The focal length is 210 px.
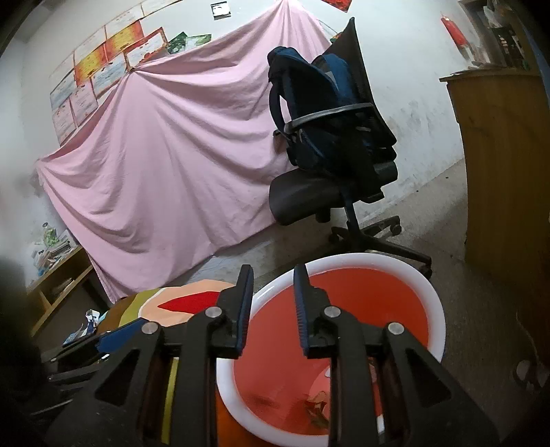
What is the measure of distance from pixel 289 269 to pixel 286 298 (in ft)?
2.799

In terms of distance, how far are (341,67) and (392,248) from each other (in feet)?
2.214

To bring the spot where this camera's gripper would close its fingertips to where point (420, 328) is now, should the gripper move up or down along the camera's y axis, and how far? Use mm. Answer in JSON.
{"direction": "down", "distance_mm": 82}

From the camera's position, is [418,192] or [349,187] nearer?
[349,187]

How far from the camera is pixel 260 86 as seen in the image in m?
0.885

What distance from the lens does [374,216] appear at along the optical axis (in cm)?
121.3

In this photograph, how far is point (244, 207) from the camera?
1046 millimetres

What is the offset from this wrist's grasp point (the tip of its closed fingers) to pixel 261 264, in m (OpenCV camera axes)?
(-0.059, 0.222, 1.060)

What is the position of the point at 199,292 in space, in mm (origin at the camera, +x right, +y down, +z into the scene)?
(-122, 124, 328)

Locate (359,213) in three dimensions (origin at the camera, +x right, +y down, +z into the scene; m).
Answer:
(0.527, -0.038, 1.196)

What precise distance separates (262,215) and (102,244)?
943 mm

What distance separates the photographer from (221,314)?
0.075 m

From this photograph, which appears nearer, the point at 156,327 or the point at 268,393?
the point at 156,327

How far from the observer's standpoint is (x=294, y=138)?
2.235 feet

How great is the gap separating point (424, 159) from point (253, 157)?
120.6cm

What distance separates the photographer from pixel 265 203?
1059 millimetres

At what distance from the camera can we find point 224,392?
169 millimetres

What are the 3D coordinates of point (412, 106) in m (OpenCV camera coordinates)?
(0.970, -0.775, 1.056)

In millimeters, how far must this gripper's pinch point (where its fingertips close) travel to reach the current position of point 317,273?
206

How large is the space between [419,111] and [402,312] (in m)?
1.513

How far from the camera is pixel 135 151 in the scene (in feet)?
2.869

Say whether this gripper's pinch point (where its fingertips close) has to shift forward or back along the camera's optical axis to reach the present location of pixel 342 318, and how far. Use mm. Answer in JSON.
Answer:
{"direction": "back", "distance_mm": 60}

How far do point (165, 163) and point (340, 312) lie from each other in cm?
106.9

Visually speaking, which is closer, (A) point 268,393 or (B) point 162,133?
(A) point 268,393

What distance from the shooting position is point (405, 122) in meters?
1.082

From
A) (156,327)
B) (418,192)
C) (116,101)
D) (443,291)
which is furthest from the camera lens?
(418,192)

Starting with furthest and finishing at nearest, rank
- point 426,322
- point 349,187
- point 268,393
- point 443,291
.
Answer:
point 443,291
point 349,187
point 268,393
point 426,322
